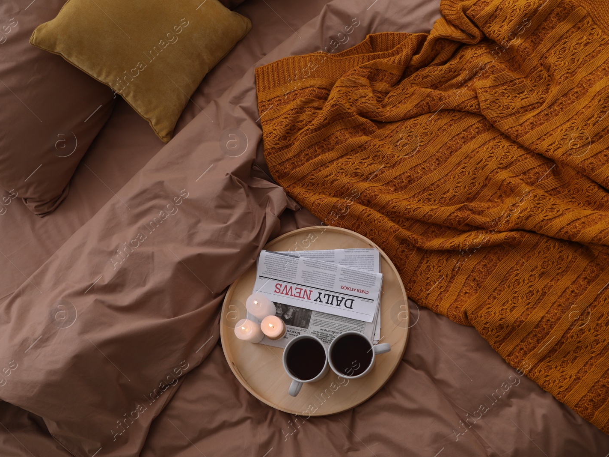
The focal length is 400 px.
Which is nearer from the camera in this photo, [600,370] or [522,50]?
[600,370]

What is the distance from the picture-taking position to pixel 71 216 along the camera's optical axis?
1289 mm

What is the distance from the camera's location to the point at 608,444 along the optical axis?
2.92ft

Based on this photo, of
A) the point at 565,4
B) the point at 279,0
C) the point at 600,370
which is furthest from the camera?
the point at 279,0

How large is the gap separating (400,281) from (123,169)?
933 millimetres

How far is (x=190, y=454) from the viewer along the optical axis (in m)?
1.02

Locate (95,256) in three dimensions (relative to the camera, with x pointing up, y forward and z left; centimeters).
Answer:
(-7, 107, 55)

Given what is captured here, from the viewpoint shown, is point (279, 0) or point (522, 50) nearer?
point (522, 50)

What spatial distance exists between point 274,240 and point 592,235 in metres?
0.80

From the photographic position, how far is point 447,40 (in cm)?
123

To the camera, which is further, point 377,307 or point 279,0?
point 279,0

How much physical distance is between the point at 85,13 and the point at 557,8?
1.31 meters

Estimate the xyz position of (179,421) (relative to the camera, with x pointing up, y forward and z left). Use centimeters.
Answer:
(-50, 105, 32)

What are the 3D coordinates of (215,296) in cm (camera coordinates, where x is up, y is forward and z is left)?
(-19, 114, 25)

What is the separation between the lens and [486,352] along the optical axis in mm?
990

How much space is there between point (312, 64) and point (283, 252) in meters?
0.60

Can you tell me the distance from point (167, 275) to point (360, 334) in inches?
20.2

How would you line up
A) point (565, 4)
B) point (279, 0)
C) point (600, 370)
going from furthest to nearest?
point (279, 0), point (565, 4), point (600, 370)

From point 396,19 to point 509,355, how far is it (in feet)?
3.45

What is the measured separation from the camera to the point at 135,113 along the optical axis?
1.36m

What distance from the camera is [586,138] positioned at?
1004 millimetres

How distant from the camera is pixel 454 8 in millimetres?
1221

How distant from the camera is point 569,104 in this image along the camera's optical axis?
1.05m
